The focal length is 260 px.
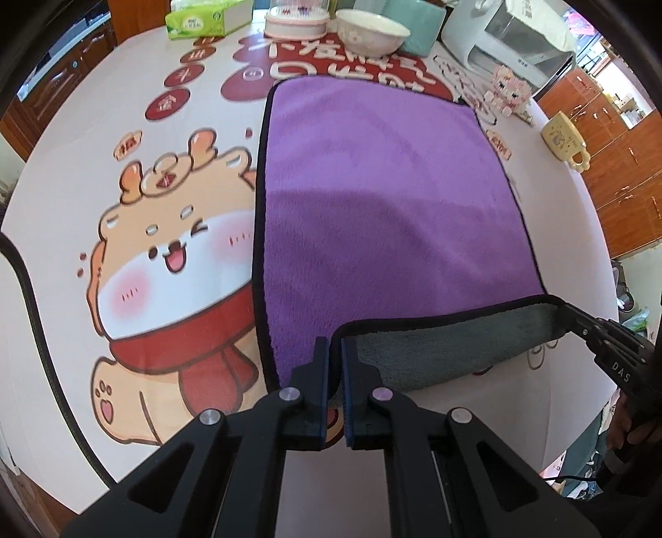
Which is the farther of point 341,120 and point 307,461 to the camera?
point 341,120

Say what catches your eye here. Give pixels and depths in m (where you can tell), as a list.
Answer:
- cartoon-printed tablecloth [173, 257]: 0.161 m
- purple towel [372, 198]: 0.196 m
- green tissue box [206, 18]

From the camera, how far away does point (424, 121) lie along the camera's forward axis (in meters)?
0.239

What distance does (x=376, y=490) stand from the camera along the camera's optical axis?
14.6 centimetres

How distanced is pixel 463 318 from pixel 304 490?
0.170 meters

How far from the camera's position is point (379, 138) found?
0.707 ft

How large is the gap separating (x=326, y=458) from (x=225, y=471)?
124 mm

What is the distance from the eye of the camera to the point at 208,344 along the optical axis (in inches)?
6.00

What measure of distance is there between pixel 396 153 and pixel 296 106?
0.357ft

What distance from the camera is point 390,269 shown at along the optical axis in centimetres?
18.4

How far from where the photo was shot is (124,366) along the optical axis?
13.4 centimetres

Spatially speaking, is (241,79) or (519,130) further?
(519,130)

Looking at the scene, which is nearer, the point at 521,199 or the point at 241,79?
the point at 241,79

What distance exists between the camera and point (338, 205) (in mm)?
188

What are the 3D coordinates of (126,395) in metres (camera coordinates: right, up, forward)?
(-0.150, -0.085, 0.129)

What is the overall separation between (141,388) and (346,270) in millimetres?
175

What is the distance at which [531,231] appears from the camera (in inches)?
9.51

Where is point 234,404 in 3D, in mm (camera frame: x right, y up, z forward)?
(-63, -82, 146)
